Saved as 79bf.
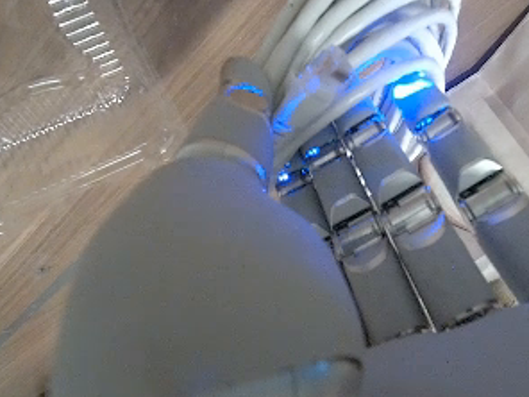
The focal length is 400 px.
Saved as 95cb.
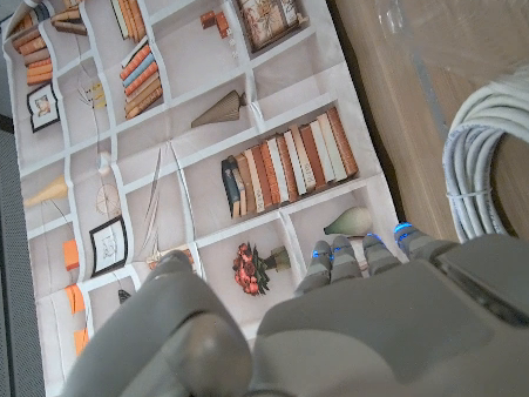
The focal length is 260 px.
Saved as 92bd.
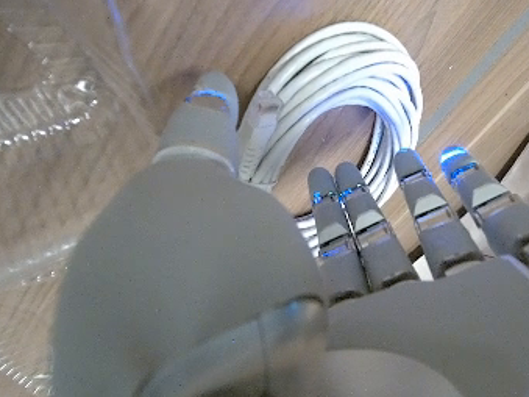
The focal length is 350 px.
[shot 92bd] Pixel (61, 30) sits 12.5 cm from the camera.
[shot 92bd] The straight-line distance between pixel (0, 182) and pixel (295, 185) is 15.2 cm.
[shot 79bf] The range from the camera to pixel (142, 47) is 25.8 cm.
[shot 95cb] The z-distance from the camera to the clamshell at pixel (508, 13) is 14.2 cm.
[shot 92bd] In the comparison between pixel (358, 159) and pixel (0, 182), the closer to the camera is pixel (0, 182).
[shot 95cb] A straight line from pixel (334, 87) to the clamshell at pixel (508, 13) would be 36.1 cm long.
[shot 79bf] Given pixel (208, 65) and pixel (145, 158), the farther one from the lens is pixel (145, 158).
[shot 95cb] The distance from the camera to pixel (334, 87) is 49.0 cm.
